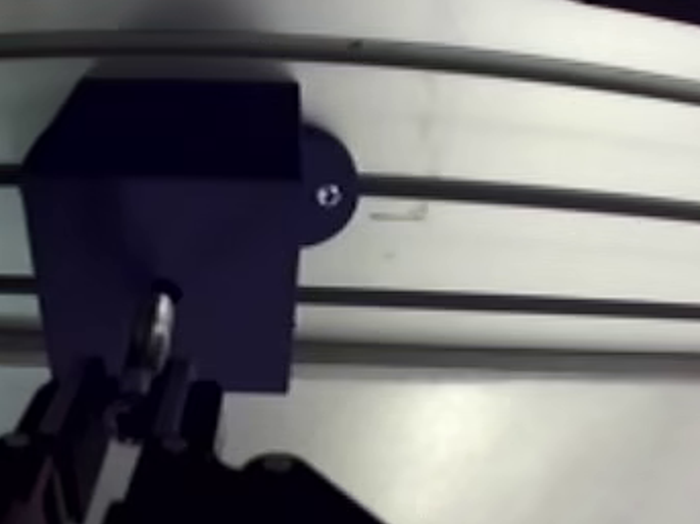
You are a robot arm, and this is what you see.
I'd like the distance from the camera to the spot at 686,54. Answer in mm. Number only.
258
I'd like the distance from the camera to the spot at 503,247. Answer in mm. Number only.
299
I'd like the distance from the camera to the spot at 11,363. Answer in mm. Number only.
301
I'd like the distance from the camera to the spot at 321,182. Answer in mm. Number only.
266
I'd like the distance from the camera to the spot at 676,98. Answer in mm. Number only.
270
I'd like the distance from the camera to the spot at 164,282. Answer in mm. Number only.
210
